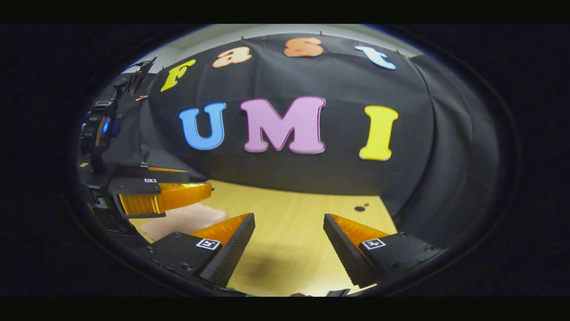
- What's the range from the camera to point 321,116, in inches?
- 19.7 inches
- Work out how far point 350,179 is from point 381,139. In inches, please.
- 11.1 inches
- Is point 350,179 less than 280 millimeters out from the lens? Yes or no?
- No
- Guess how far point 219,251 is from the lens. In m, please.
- 0.065 meters
